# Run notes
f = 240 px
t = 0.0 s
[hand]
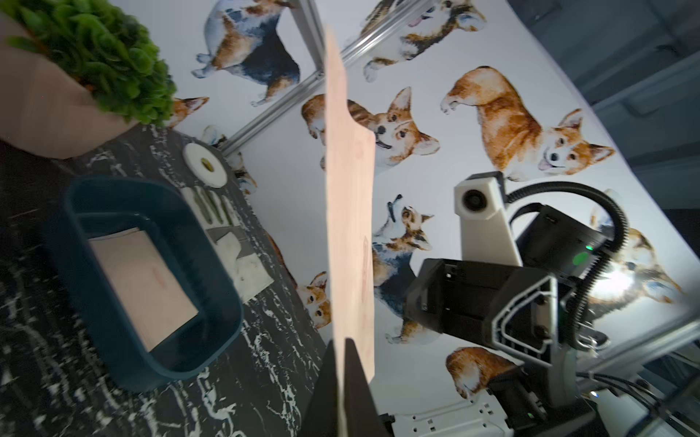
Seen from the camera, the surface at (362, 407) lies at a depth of 6.2 cm.
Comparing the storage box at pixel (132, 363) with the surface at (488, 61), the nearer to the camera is the storage box at pixel (132, 363).
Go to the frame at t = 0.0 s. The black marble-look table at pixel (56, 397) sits 21.2 cm from the camera.
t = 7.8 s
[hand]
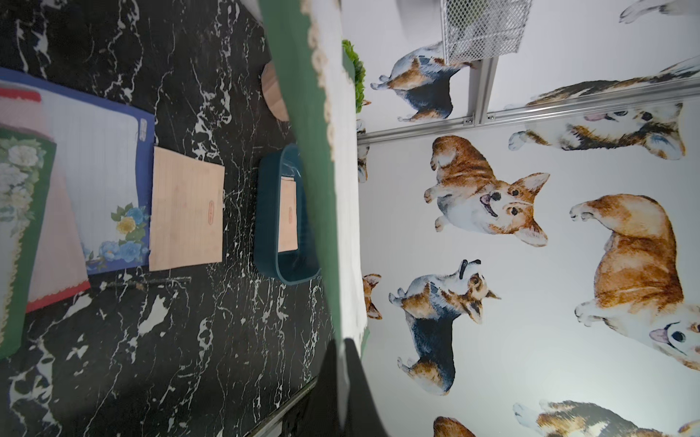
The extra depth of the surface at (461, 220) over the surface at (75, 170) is 56.3 cm.
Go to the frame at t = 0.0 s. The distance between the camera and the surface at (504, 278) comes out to 21.3 cm.
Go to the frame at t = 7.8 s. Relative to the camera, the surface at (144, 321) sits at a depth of 28.5 cm.
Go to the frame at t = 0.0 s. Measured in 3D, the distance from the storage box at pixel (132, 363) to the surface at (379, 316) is 60.8 cm.
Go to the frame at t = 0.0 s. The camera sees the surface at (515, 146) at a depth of 68.4 cm.
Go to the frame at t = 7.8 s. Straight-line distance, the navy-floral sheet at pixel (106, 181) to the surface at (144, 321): 15.3 cm.
